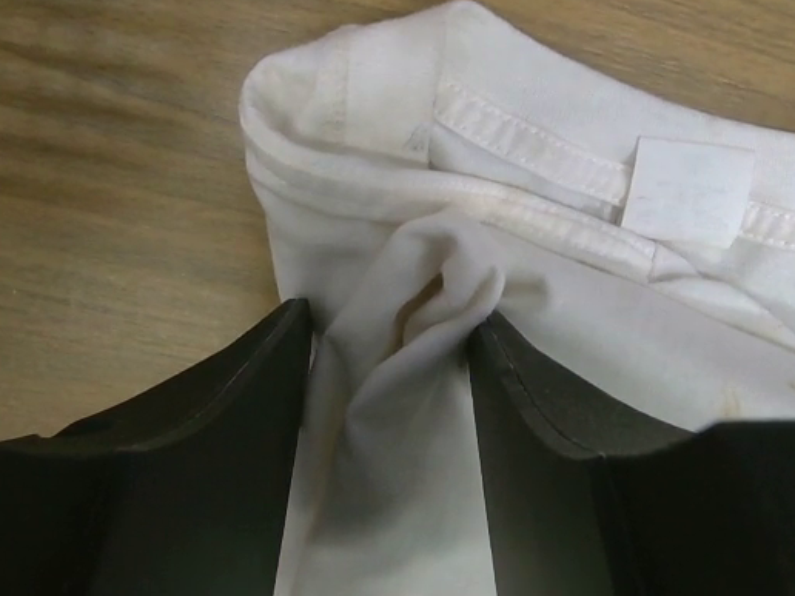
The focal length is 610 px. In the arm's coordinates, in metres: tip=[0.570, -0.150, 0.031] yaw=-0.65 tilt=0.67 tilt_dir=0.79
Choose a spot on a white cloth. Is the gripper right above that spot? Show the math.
White cloth: pixel (409, 250)
Going straight down, the gripper lands at: (386, 315)
Offset right in the picture ≈ 0.005 m
Offset up in the picture ≈ 0.018 m
Picture right, in the arm's axes = (cos(yaw), sin(yaw)) = (cos(-0.65), sin(-0.65)) = (0.796, -0.605)
Picture up, in the arm's axes = (-sin(yaw), cos(yaw)) = (0.605, 0.796)
Move = offset right · picture right + offset up · picture up = 0.005 · (0.796, -0.605) + 0.018 · (0.605, 0.796) = (0.015, 0.011) m
Target = tip + move = (0.570, -0.150) + (0.015, 0.011) = (0.585, -0.139) m
Length of the move = √(0.015² + 0.011²) = 0.019 m
Lined up (within 0.02 m)? 0.019 < 0.02, so yes
